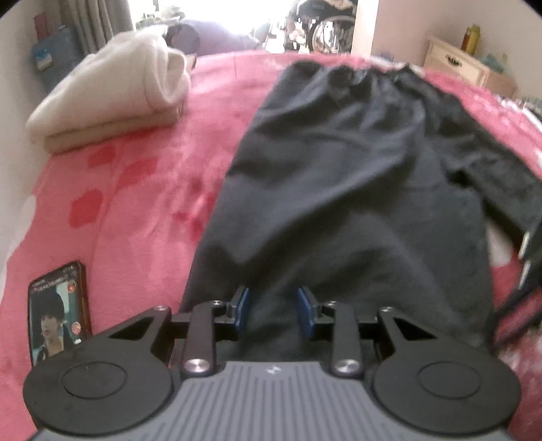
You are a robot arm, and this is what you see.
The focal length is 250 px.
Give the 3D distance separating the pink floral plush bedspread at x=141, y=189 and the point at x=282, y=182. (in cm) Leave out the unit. 13.7
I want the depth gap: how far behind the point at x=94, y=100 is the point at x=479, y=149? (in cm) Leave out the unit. 5.6
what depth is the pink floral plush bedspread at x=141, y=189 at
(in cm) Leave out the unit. 22.5
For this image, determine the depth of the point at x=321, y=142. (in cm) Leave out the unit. 26.8
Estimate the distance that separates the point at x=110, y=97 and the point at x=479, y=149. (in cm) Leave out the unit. 54.0
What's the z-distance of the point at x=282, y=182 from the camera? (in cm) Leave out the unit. 22.7
